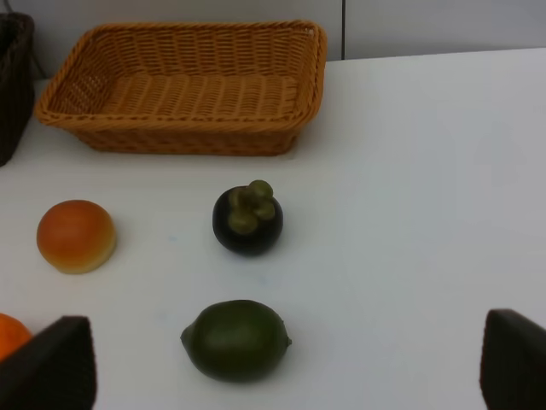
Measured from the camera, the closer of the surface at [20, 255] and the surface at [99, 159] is the surface at [20, 255].
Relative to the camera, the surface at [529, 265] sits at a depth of 44 centimeters.
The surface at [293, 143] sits 55 centimeters from the camera.
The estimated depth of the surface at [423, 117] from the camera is 59 centimeters.
